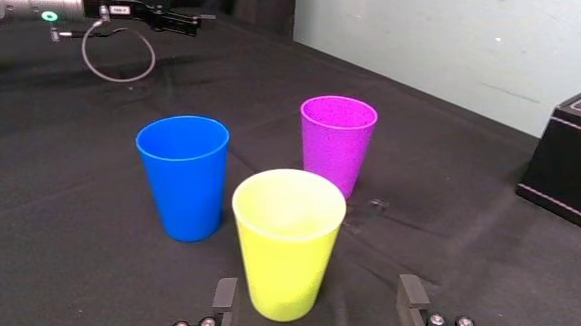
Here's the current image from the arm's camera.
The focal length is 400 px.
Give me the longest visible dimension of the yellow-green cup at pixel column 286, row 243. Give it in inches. 3.7 inches.
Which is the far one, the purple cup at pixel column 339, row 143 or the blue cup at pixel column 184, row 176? The purple cup.
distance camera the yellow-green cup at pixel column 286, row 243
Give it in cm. 19.8 centimetres.
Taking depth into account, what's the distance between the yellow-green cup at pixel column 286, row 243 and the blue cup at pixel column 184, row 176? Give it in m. 0.097 metres.
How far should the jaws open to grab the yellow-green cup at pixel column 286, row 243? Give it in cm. 5.6 centimetres.
